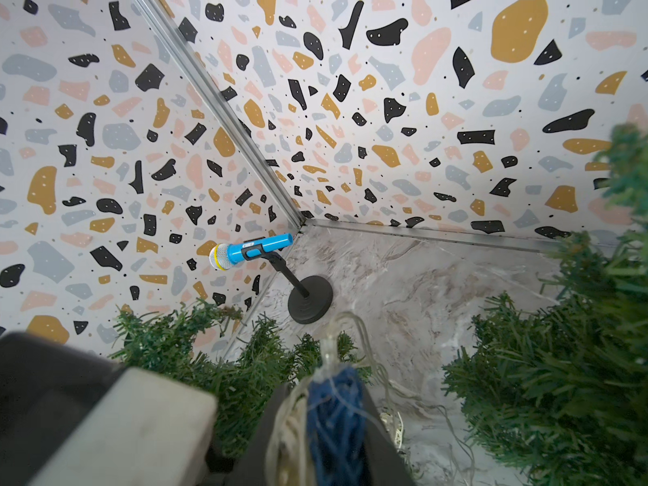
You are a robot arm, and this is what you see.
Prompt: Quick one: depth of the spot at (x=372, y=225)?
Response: Depth: 70.7 centimeters.

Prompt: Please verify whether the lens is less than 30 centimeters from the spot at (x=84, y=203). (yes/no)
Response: no

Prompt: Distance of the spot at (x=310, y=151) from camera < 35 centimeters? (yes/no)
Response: no

